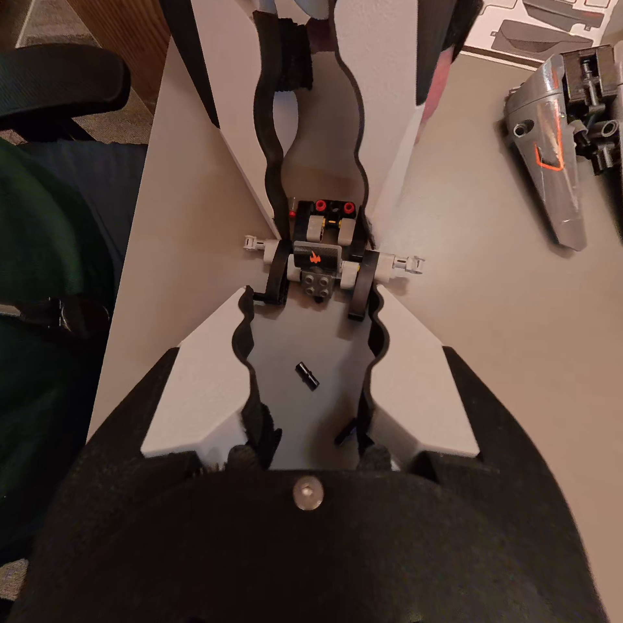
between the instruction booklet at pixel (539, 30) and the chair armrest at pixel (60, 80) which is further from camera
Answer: chair armrest
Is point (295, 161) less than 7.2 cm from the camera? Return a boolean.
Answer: False
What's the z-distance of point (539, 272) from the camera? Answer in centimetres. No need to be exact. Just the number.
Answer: 15
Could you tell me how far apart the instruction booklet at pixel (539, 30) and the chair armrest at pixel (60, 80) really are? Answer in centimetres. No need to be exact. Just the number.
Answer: 45
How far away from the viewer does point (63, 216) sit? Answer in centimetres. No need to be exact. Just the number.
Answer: 21
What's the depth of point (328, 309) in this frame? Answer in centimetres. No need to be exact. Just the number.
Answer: 15
